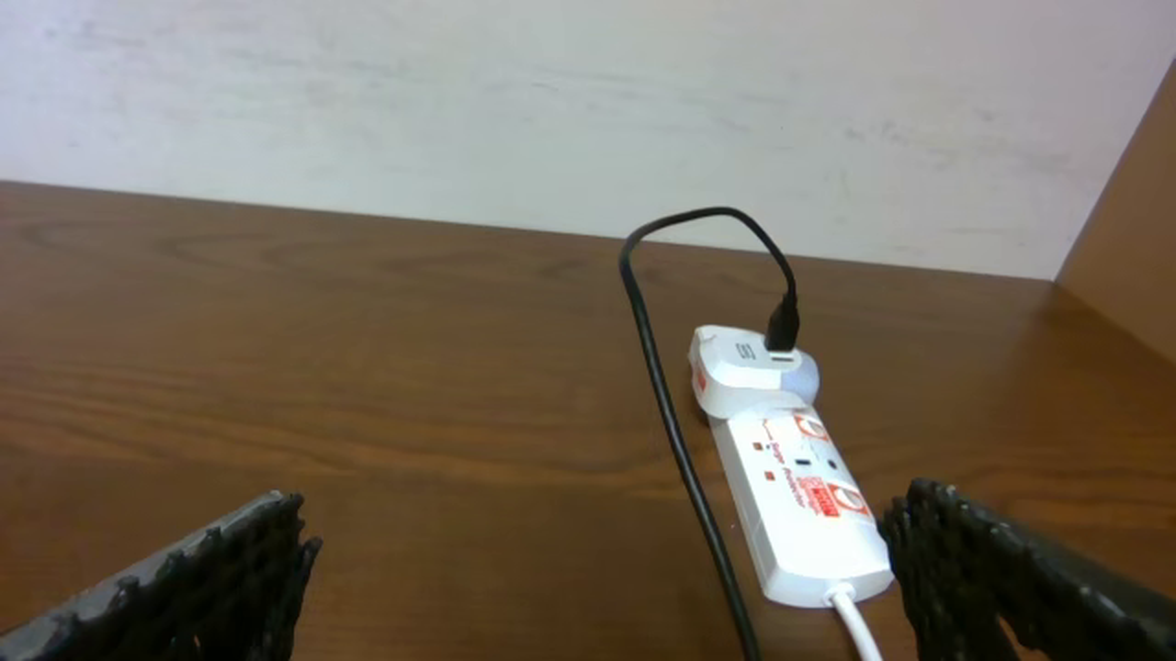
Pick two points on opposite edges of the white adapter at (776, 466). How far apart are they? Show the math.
Physical size ≈ 6.0 cm
Opposite edges: (729, 483), (835, 446)
Apparent size = √((835 − 729)² + (483 − 446)²) = 112 px
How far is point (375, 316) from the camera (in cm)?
44.0
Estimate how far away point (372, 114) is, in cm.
55.1
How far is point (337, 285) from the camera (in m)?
0.47
